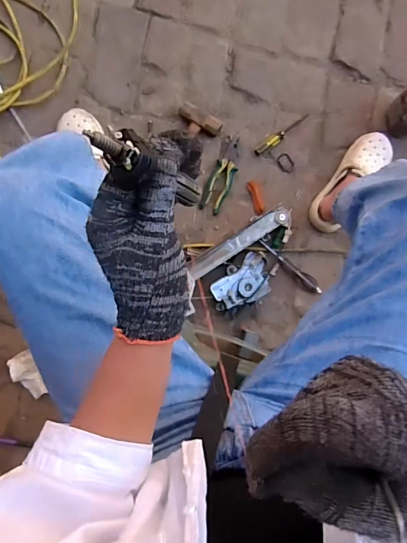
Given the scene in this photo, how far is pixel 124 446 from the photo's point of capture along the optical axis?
31.7 cm

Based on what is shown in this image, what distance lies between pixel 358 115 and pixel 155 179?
839 millimetres

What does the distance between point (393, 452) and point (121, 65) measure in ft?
3.274

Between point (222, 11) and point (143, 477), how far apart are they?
1.016 meters

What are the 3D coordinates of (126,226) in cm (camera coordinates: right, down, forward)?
(-5.4, -3.1, 28.4)

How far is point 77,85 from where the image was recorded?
93.9 cm

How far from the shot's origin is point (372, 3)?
970mm

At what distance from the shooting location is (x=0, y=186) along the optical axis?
1.529 ft

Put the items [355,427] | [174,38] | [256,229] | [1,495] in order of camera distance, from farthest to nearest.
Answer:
[174,38] → [256,229] → [1,495] → [355,427]

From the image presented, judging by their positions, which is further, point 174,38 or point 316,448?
point 174,38

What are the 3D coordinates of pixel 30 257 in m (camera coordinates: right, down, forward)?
(-0.190, -0.015, 0.446)

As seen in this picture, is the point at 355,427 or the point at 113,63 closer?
the point at 355,427

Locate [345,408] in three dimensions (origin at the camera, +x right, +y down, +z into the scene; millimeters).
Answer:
(61, 59, 165)

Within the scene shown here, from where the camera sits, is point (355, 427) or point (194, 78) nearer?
point (355, 427)

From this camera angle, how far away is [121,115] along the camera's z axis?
3.096 feet

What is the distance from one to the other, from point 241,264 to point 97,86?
52.8cm

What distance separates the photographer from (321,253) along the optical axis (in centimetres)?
91.6

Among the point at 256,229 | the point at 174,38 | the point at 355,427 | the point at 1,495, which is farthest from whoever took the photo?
the point at 174,38

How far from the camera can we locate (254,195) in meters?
0.935

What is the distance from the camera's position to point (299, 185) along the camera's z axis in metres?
0.946

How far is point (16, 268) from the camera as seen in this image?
446mm

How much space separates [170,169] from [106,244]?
0.226 feet

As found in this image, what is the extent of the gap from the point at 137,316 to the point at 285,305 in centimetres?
68.4
